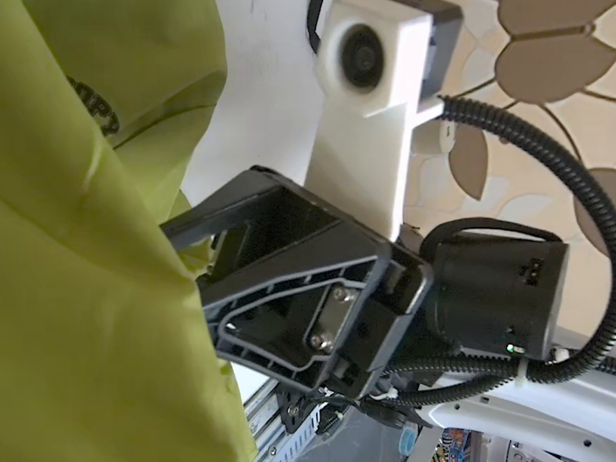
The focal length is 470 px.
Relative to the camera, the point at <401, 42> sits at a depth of 0.178 metres.
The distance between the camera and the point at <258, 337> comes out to 0.187 metres.
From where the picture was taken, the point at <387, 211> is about 0.214 metres away.
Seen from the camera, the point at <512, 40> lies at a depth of 0.667 metres.
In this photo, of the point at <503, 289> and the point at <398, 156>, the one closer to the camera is the point at <398, 156>.
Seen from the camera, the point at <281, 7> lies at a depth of 0.470 metres.
